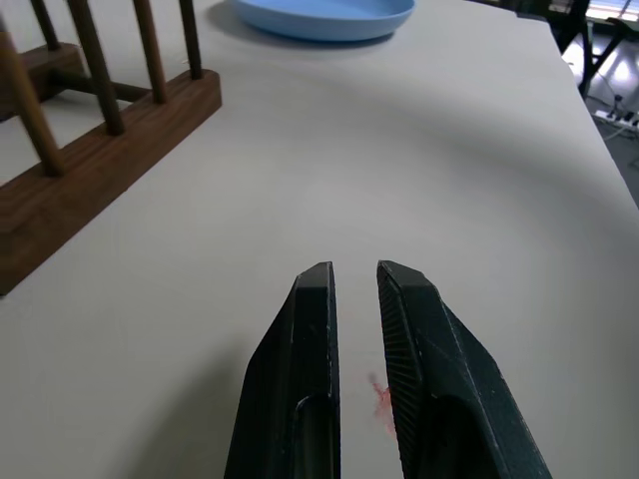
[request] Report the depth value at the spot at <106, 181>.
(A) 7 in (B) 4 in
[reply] A
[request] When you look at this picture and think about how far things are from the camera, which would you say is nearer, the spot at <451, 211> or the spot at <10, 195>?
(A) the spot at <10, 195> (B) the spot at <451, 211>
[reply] A
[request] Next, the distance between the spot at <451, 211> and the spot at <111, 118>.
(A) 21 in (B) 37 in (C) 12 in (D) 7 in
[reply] D
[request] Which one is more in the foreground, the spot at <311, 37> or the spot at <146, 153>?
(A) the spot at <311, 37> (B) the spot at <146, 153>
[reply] B
